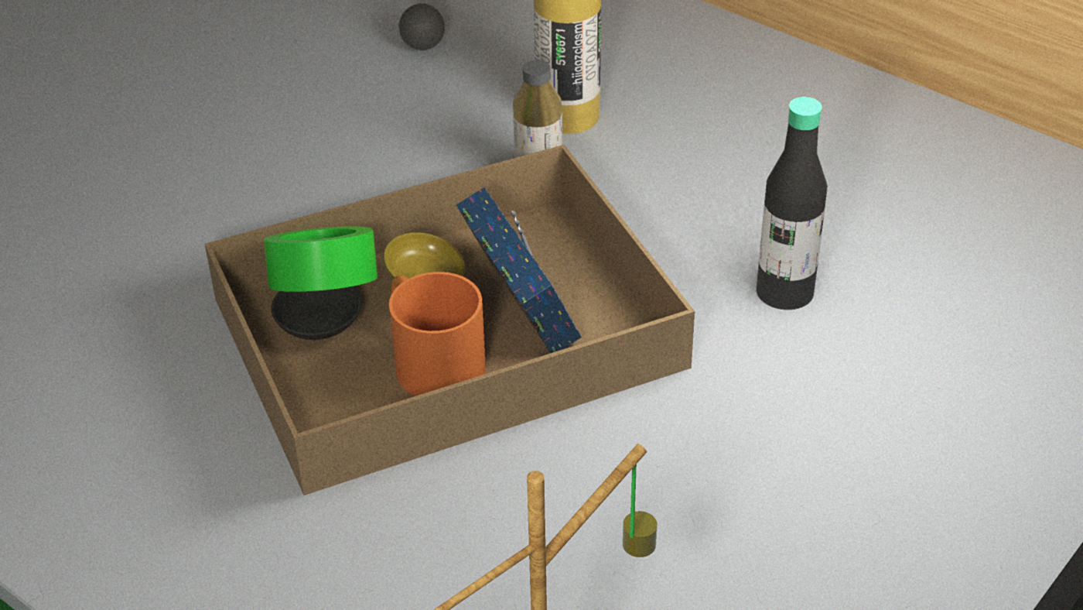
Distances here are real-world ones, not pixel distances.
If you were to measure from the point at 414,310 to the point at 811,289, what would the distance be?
1.334 feet

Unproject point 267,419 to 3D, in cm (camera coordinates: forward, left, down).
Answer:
(157.1, 26.3, 11.0)

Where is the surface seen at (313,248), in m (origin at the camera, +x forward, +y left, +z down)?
(1.581, 0.220, -0.054)

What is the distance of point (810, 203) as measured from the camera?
1589 mm

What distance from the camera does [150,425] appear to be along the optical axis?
5.143ft

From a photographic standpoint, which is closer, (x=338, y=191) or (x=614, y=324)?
(x=614, y=324)

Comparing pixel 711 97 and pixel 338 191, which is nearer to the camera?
pixel 338 191

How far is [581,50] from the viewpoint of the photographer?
6.049 ft

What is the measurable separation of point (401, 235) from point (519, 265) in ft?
0.479

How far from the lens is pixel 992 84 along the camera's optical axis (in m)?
1.911

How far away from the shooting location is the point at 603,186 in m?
1.839

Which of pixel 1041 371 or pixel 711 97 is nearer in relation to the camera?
pixel 1041 371

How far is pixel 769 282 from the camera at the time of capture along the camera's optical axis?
5.461 ft

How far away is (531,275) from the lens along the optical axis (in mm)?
1581

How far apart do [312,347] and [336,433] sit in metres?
0.197

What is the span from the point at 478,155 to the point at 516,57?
0.687 feet

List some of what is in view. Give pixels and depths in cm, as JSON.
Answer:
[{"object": "bottle", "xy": [793, 214], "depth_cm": 159.6}]

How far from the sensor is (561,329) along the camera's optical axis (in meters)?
1.609
